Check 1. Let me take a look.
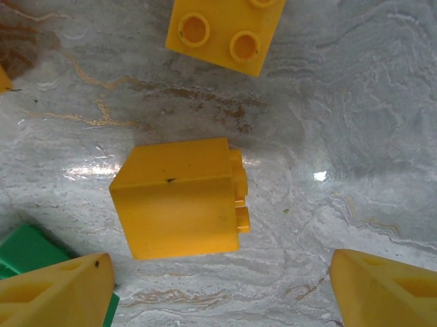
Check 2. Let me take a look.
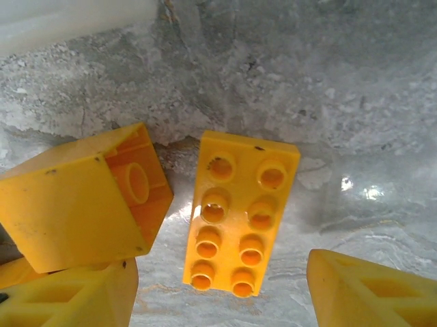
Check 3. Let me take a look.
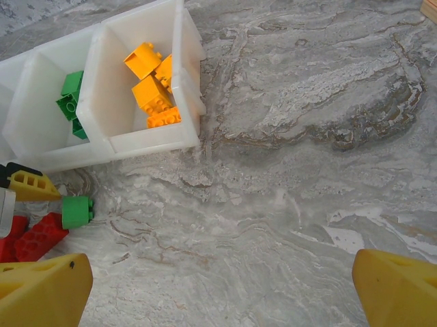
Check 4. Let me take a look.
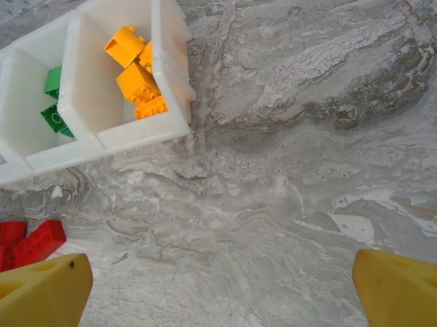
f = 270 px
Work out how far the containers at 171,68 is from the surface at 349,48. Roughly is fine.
Around 0.17 m.

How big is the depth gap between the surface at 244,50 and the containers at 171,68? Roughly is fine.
Around 0.05 m.

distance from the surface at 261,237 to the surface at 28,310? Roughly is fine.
Around 0.20 m.

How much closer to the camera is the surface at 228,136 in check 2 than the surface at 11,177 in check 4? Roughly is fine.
0.27 m.

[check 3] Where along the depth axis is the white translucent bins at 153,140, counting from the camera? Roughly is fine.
Around 0.30 m.

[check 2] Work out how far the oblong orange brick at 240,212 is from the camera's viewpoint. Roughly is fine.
Around 0.09 m.

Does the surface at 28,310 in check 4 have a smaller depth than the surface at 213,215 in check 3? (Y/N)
Y.

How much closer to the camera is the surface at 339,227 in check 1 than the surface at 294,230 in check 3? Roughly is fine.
0.12 m.

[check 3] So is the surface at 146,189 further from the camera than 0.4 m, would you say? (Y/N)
N.

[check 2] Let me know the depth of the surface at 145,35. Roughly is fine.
Around 0.08 m.

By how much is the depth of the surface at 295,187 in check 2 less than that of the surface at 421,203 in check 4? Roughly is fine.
0.10 m.

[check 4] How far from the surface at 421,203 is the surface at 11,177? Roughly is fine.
Around 0.46 m.

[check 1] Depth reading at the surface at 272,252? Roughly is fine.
Around 0.14 m.

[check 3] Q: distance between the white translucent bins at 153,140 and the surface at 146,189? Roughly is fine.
Around 0.07 m.

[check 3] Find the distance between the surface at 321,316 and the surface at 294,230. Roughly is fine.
Around 0.07 m.

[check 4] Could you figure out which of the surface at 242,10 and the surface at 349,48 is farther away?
The surface at 242,10.

